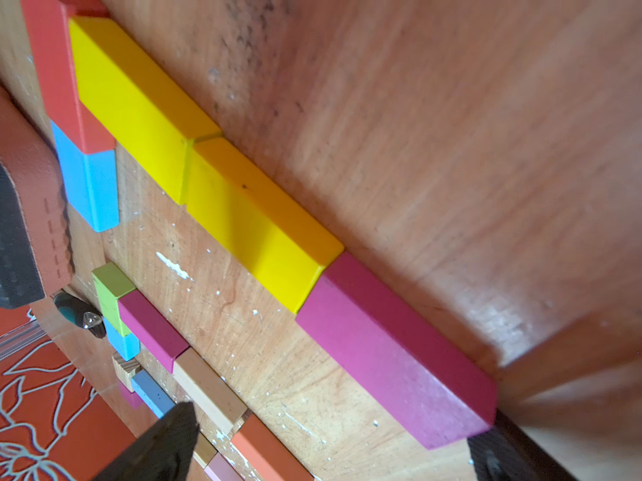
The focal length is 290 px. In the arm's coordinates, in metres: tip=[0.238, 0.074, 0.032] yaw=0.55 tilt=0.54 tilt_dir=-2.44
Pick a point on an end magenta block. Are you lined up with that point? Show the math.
End magenta block: pixel (395, 353)
Going straight down, the gripper lands at: (370, 357)
Offset right in the image ~ 0.013 m
Offset up in the image ~ 0.024 m
Image right, in the arm's axes = (cos(yaw), sin(yaw)) = (cos(0.55), sin(0.55)) = (0.853, 0.523)
Image up, in the arm's axes = (-sin(yaw), cos(yaw)) = (-0.523, 0.853)
Move = offset right * image right + offset up * image up = 0.013 * (0.853, 0.523) + 0.024 * (-0.523, 0.853) = (-0.001, 0.027) m
New position = tip + move = (0.238, 0.074) + (-0.001, 0.027) = (0.237, 0.101) m
Distance to move = sqrt((-0.001)**2 + 0.027**2) = 0.027 m
Lined up (within 0.02 m)? 0.027 >= 0.02, so no
